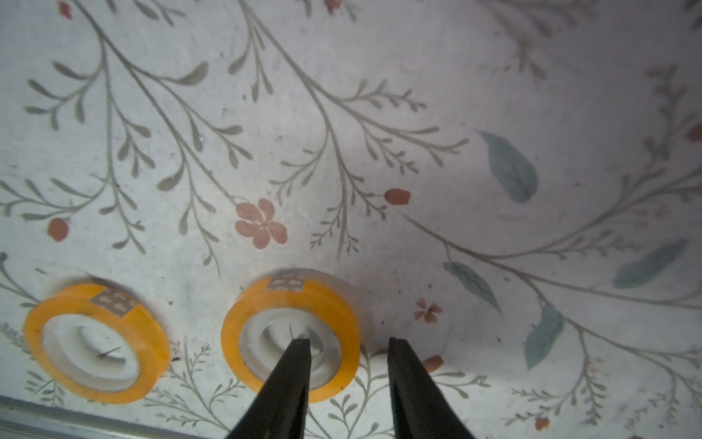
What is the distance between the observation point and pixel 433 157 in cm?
7.8

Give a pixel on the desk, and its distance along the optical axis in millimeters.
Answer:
[418,114], 74 millimeters

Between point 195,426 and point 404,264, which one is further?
point 195,426

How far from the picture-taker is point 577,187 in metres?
0.079

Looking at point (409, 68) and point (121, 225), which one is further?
point (121, 225)

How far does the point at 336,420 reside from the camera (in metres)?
0.122

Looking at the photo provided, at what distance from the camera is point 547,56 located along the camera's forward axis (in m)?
0.068

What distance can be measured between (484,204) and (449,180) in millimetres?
15

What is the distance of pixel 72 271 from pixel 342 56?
13.1 cm

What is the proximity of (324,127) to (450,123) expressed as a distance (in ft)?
0.126

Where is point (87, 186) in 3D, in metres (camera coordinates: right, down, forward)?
(-0.093, -0.009, 0.087)

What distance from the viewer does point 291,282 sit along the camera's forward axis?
3.61 inches

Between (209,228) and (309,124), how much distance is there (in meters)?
0.051

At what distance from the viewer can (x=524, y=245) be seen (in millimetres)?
86

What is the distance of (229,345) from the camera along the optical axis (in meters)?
0.098

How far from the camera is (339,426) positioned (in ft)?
0.403

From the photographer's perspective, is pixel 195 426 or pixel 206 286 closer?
pixel 206 286

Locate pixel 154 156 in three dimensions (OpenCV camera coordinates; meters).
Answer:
(-0.065, -0.018, 0.083)
